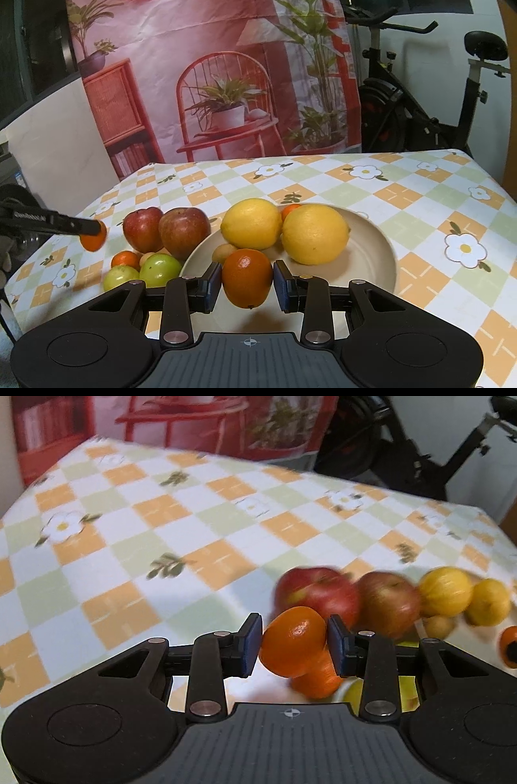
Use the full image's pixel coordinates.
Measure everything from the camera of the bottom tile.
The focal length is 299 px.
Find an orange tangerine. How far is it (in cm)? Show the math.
Position in the image: (291, 636)
Edge pixels: (266, 630), (321, 653)
Span in the image = sqrt((321 - 266)^2 + (653 - 630)^2) = 60 px
Real span: about 3.1 cm
Depth = focal length * real span / span in the image = 299 * 3.1 / 60 = 15.4 cm
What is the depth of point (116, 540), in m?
0.27
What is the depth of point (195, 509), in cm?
34.8
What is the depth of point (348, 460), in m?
1.42
